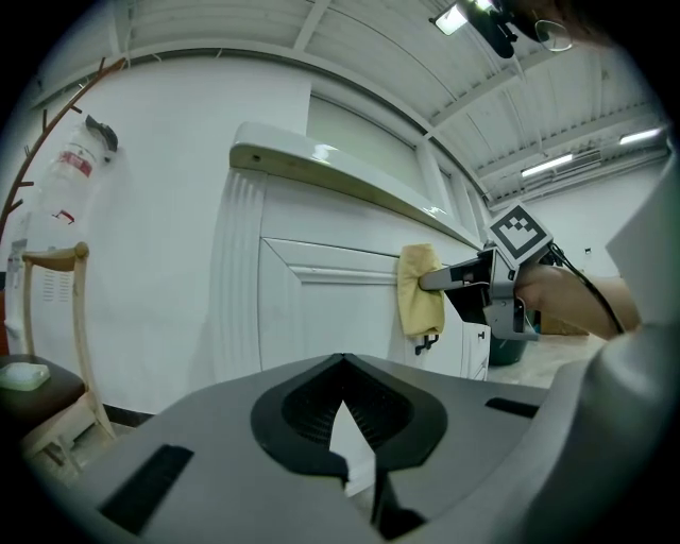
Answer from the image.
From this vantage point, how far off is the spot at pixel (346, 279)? 8.8 inches.
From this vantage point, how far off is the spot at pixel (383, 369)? 3.3 inches.
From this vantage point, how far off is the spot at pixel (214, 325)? 5.3 inches.
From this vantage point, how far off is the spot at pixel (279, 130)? 6.1 inches.
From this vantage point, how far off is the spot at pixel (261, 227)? 6.8 inches.
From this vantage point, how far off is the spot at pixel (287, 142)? 6.3 inches.
